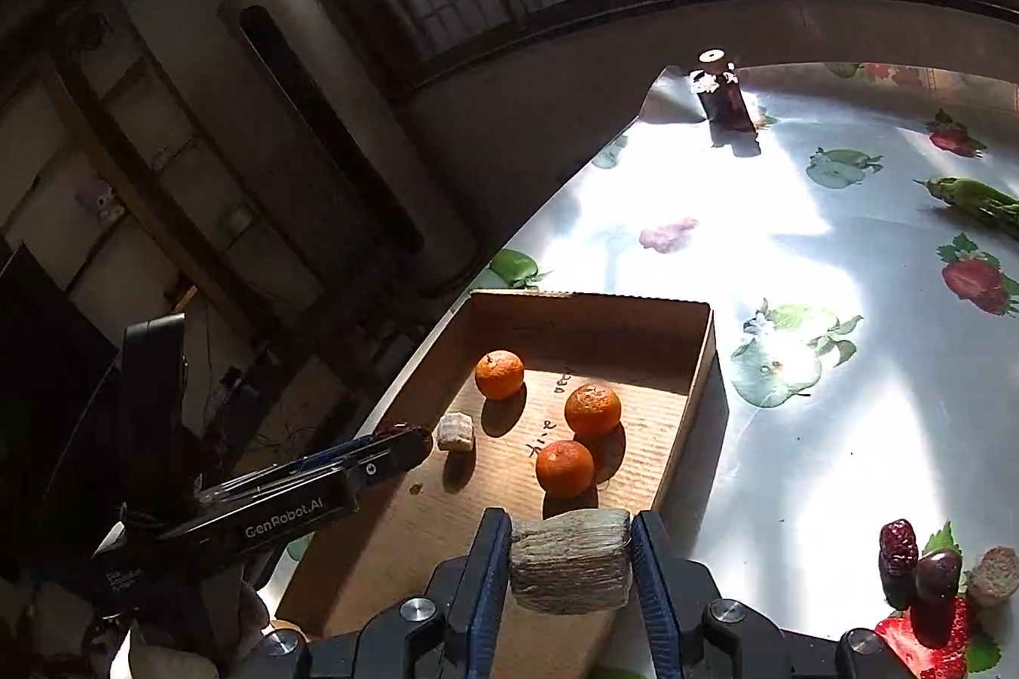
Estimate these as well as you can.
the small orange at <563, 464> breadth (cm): 3.3
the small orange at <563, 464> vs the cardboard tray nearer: small orange
